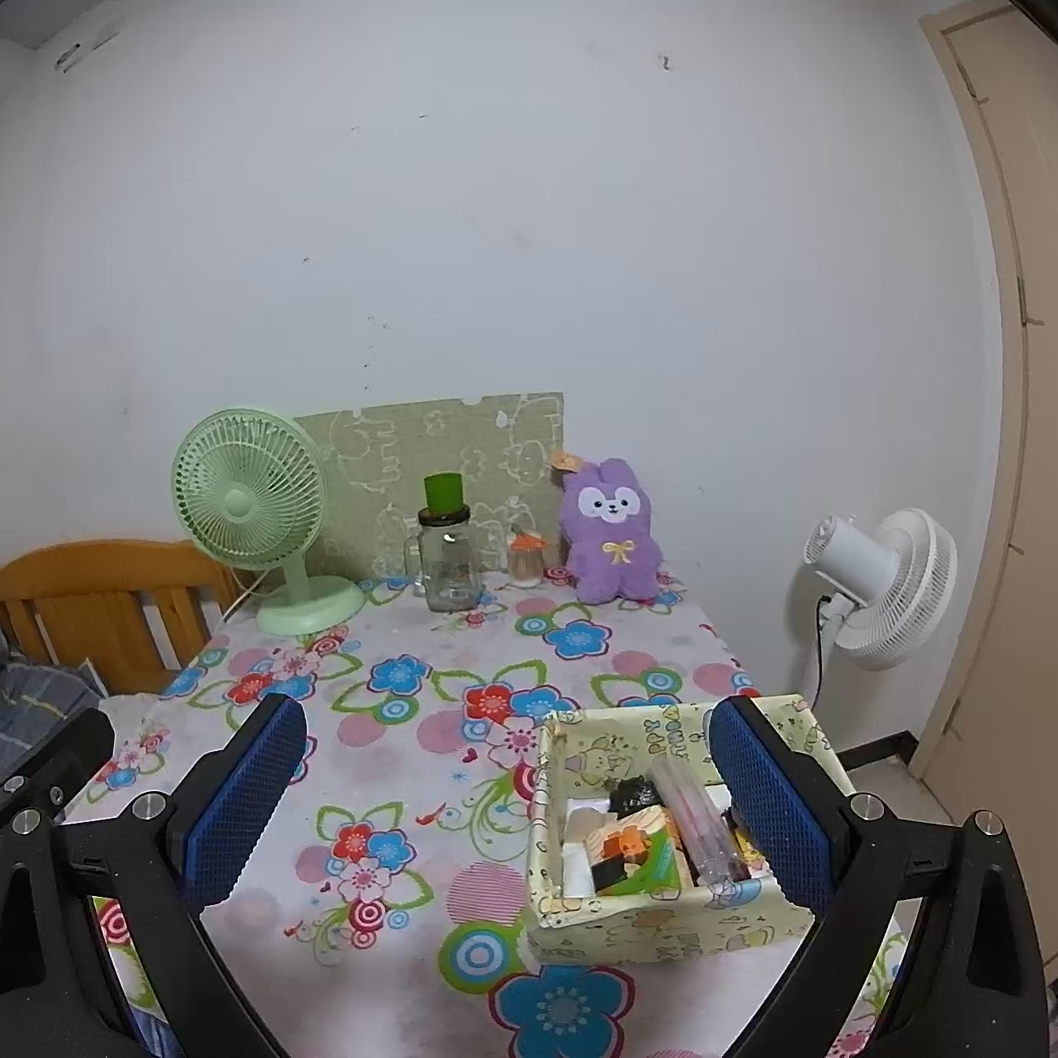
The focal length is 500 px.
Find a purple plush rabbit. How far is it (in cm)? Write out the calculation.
Location: (616, 556)
Opposite edges: (568, 539), (650, 525)
Span in pixels = √((650 - 568)² + (539 - 525)²) = 83 px
True span ≈ 12.1 cm
Distance = focal length × true span / span in pixels = 500 × 12.1 / 83 = 72.9 cm
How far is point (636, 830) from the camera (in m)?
0.265
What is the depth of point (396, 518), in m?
0.804
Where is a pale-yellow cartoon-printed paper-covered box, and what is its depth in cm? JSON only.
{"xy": [589, 747], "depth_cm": 33.8}
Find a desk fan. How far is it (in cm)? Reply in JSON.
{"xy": [246, 475], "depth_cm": 53.8}
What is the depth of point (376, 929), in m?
0.266
